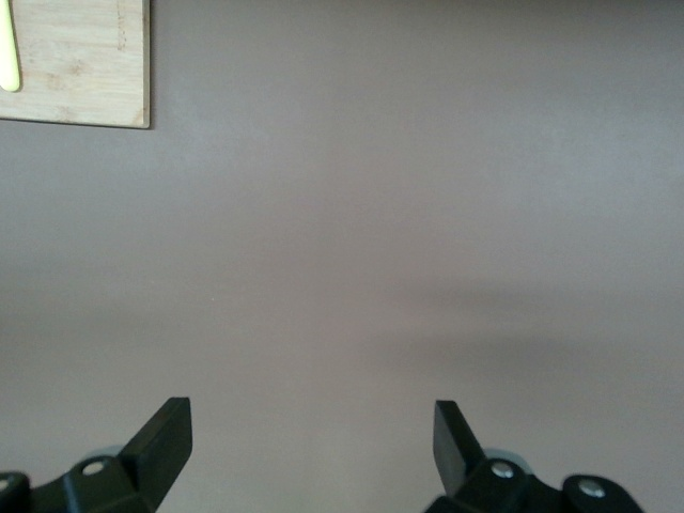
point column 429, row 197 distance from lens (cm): 53.5
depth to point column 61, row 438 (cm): 59.1
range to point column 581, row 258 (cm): 54.7
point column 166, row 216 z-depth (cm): 54.0
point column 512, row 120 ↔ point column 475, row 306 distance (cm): 24.5
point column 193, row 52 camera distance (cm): 50.7
